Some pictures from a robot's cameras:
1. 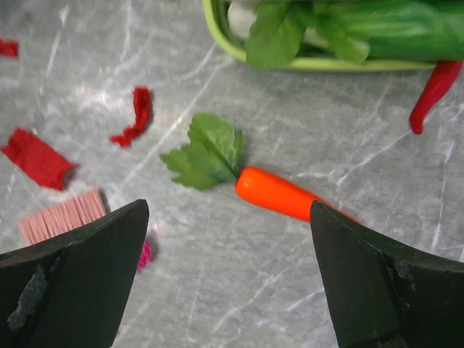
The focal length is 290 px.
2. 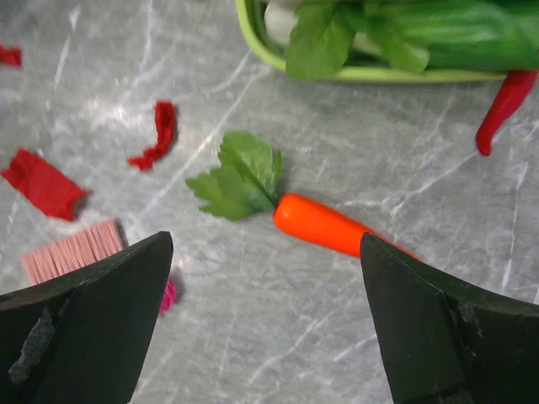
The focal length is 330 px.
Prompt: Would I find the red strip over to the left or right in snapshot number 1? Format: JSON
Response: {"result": "left"}

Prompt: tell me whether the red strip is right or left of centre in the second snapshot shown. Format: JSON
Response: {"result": "left"}

